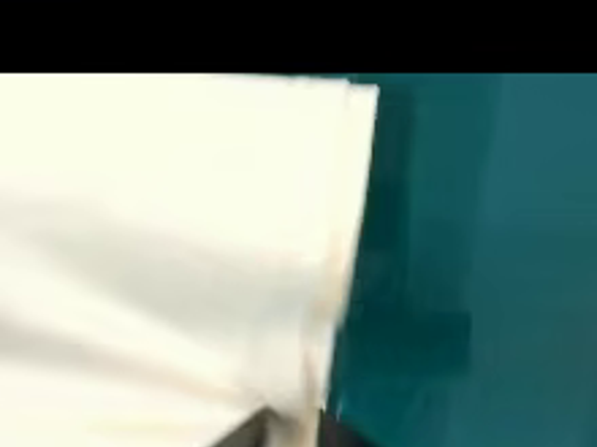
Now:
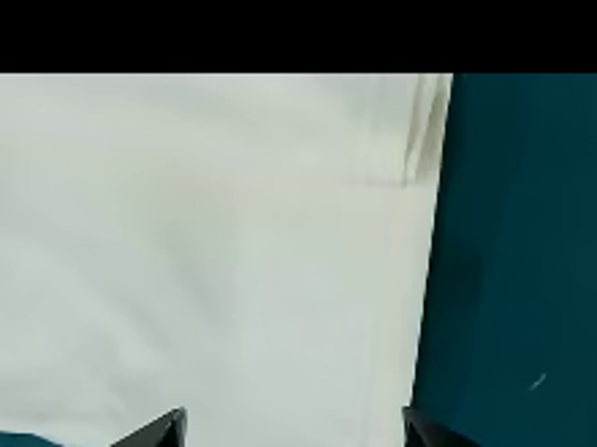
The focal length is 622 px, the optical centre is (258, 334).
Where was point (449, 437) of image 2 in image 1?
on the gripper
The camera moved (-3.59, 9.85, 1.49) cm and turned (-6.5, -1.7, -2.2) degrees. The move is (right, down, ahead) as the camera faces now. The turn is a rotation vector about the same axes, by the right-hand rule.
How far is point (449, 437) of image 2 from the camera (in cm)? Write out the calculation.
In image 1: it moves with the camera, so can't triangulate
Estimated depth ≈ 14.6 cm
